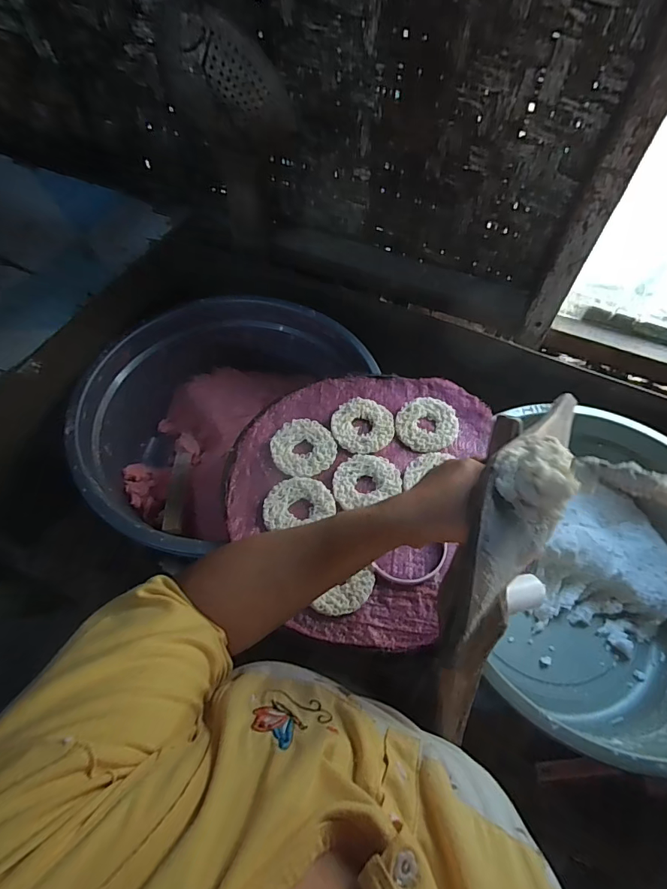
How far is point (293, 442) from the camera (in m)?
0.55
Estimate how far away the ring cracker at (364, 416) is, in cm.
57.1
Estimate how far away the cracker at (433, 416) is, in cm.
57.7
